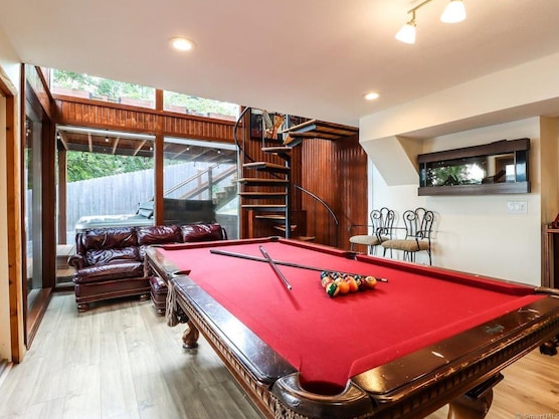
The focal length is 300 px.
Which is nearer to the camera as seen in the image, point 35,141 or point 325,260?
point 325,260

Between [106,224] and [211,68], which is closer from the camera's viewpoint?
[211,68]

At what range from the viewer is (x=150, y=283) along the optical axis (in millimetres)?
3929

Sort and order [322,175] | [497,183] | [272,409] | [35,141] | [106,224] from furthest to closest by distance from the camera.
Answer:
[322,175] > [106,224] > [35,141] > [497,183] > [272,409]

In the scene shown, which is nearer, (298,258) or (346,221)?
(298,258)

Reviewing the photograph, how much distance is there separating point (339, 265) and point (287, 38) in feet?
5.52

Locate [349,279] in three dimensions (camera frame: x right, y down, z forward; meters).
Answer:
(0.37, 0.37, 1.59)

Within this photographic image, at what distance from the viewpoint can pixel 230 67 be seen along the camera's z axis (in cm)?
264

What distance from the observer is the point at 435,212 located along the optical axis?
406 cm

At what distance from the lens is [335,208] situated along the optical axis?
5798mm

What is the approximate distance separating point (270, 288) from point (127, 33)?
2.01 metres

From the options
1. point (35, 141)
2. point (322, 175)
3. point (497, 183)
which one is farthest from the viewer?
point (322, 175)

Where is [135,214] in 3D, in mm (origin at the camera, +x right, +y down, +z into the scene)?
(-2475, 86, 5184)

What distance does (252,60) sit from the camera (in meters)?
2.51

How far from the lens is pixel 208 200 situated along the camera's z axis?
5.78m

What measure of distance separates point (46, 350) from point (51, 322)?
30.6 inches

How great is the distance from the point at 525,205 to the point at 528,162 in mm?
457

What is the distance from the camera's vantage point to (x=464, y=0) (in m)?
1.75

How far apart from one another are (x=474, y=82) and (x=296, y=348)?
3.20 metres

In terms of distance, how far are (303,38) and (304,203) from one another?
4488mm

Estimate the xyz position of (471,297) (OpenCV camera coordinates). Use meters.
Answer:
(0.93, 0.43, 1.45)

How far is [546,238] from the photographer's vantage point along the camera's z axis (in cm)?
291

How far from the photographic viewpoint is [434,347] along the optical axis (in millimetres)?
904
